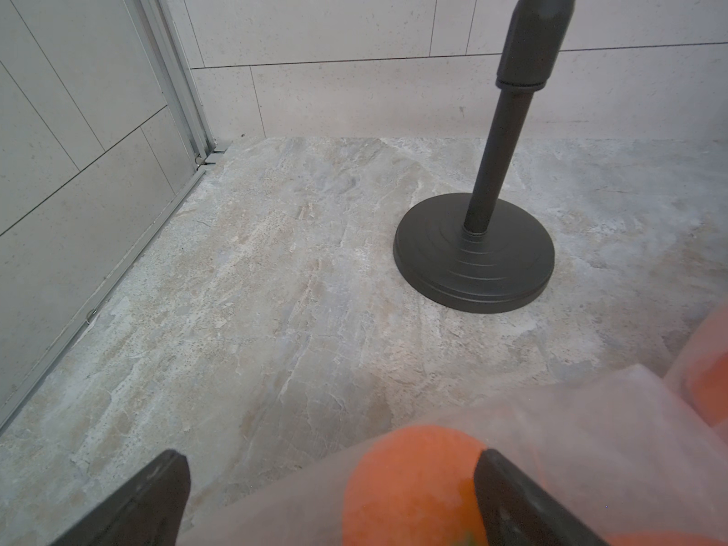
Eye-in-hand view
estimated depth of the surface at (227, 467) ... 7 inches
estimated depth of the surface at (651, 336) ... 9 inches
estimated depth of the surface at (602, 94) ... 15 inches
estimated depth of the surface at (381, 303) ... 10 inches
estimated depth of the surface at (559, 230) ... 12 inches
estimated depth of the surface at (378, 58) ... 15 inches
